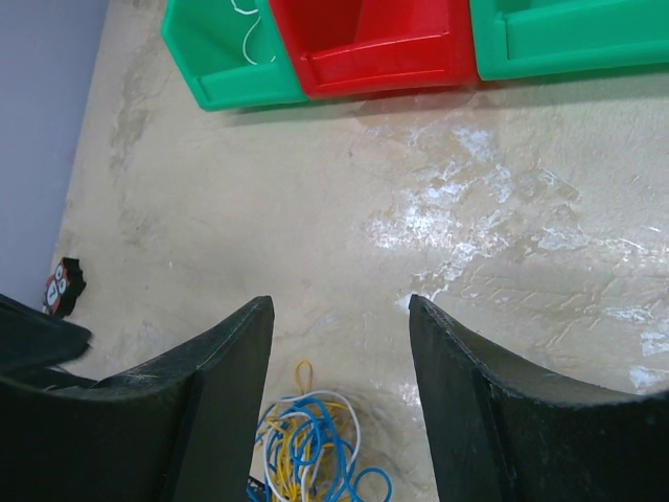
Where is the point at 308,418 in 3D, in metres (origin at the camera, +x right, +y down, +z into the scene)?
(-0.019, 0.092, 0.235)

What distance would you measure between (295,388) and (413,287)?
4.40 inches

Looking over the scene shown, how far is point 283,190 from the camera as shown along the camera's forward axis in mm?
321

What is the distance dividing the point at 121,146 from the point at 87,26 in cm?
28.1

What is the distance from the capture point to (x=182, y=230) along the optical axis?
0.392 meters

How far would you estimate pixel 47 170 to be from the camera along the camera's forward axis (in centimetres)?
59.5

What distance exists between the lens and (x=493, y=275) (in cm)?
21.9

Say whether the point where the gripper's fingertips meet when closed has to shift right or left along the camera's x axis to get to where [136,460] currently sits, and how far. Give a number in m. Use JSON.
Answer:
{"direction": "left", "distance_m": 0.028}

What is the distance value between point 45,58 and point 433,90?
61.3cm

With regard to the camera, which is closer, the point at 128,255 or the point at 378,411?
the point at 378,411

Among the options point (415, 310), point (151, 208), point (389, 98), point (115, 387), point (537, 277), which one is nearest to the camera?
point (115, 387)

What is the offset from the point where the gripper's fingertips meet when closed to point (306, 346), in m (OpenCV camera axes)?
(-0.023, 0.044, 0.135)

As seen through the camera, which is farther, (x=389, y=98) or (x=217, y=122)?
(x=217, y=122)

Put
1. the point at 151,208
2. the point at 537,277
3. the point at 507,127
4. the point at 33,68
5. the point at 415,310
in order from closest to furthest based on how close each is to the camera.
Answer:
the point at 415,310
the point at 537,277
the point at 507,127
the point at 151,208
the point at 33,68

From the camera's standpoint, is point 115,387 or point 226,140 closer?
point 115,387

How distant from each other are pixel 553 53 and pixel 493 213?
0.263ft

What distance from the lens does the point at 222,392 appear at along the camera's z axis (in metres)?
0.089

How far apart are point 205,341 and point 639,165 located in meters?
0.202

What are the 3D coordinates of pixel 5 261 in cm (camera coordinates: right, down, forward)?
(-46.9, 0.6, 56.5)

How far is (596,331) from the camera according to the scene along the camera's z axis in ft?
0.618

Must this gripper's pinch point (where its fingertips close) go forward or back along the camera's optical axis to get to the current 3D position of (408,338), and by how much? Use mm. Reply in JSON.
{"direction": "forward", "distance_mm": 92}

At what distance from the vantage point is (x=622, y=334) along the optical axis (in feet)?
0.598

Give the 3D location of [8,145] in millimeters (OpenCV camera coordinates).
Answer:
(-460, -154, 560)

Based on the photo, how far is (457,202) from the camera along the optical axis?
0.778 ft

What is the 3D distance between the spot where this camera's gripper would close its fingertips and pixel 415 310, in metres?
0.028

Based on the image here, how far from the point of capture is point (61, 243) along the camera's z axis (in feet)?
1.822

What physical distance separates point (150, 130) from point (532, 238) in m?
0.424
